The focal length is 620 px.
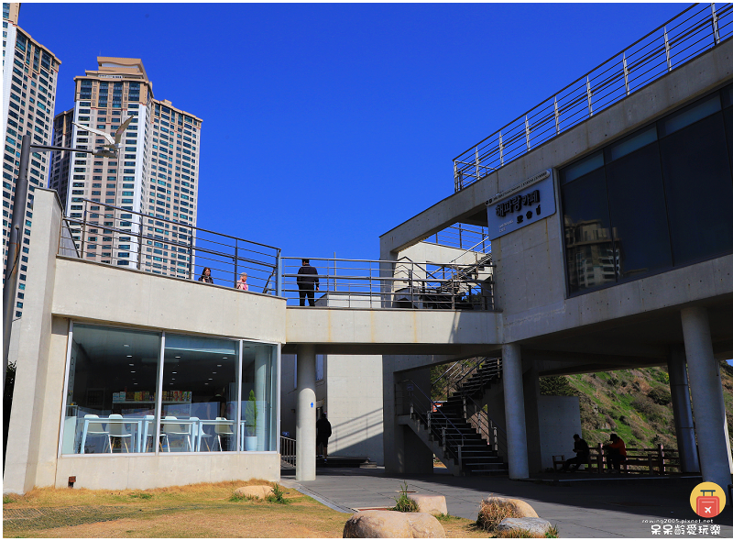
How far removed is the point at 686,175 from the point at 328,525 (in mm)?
10117

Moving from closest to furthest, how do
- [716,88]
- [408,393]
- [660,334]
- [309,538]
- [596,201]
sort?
1. [309,538]
2. [716,88]
3. [596,201]
4. [660,334]
5. [408,393]

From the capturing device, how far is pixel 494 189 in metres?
19.1

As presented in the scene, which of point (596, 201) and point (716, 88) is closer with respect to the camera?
point (716, 88)

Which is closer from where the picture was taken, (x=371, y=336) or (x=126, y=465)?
(x=126, y=465)

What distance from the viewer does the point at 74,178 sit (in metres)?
39.6

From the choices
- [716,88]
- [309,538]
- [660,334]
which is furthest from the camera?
[660,334]

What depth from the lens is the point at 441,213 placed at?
2148cm

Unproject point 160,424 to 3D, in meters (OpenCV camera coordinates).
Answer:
(-4.69, 3.50, 14.15)

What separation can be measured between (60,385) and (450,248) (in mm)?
17246

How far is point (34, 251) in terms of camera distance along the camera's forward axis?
1205 centimetres

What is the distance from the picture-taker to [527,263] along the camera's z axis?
17656 mm

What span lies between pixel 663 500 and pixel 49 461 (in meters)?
12.4

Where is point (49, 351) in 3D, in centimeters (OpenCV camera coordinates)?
(-651, 167, 1274)

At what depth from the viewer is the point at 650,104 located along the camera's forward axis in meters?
13.9

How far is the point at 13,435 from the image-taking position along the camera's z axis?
11.2m

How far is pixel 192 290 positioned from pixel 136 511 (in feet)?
19.7

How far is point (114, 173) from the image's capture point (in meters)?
76.3

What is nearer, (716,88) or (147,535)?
(147,535)

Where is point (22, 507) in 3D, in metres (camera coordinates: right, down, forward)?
(-5.65, 3.89, 10.19)

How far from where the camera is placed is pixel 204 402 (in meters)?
14.9

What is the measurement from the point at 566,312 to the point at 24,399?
40.7ft

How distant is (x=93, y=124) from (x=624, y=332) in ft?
246
